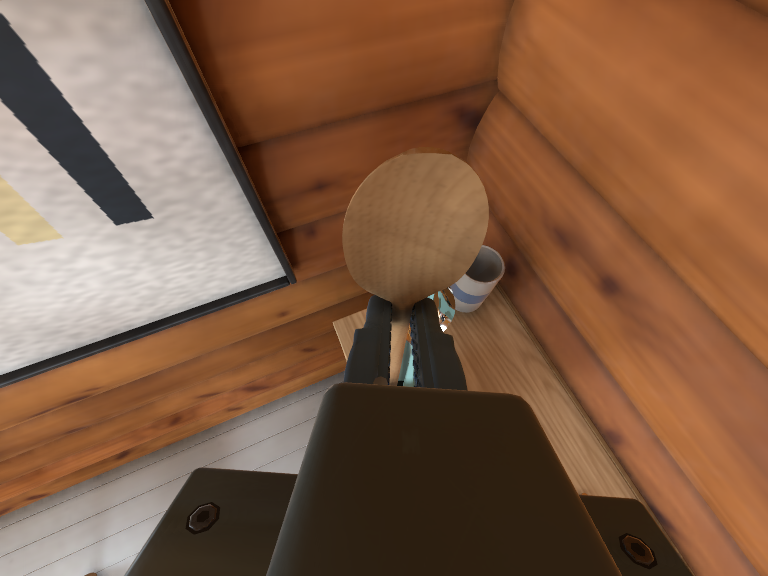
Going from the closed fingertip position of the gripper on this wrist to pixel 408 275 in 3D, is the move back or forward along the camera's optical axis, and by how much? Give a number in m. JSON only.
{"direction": "back", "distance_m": 0.031}

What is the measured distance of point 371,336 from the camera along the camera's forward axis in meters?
0.124

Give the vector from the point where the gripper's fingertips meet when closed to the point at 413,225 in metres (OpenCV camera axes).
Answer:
(0.001, -0.033, -0.058)

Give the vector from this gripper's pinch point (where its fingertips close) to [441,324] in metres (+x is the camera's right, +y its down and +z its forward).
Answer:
(0.042, 0.021, 0.116)

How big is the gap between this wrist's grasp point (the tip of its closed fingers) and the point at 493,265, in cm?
33.4

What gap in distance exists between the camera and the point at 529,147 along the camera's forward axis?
0.393 meters

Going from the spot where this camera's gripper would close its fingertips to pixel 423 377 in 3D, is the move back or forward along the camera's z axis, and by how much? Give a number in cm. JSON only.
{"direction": "back", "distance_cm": 6.5}

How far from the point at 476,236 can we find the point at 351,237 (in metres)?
0.042

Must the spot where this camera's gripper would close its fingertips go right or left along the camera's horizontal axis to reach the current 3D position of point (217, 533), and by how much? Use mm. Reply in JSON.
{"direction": "left", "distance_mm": 34}

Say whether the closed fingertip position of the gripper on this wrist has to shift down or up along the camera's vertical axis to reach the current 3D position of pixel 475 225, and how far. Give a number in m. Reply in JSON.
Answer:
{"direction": "up", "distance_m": 0.032}

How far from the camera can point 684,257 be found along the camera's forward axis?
0.273 metres

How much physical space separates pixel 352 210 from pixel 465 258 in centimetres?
4.9

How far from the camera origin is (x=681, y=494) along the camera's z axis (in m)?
0.366

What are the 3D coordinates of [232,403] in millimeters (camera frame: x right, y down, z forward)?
(-495, 378, 1055)

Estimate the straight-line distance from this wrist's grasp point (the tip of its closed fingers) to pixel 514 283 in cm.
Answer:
39.7

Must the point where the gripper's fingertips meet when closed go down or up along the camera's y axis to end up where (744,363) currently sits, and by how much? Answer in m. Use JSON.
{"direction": "down", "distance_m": 0.051}

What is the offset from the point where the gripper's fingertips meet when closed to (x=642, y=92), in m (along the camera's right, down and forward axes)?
(0.193, -0.165, 0.084)

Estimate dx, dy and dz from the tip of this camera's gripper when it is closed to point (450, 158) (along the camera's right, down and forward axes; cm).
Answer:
(0.8, -4.4, -8.8)

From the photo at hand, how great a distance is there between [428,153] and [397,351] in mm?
147

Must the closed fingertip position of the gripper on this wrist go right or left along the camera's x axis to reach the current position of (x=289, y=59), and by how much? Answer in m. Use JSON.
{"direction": "left", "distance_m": 0.094}
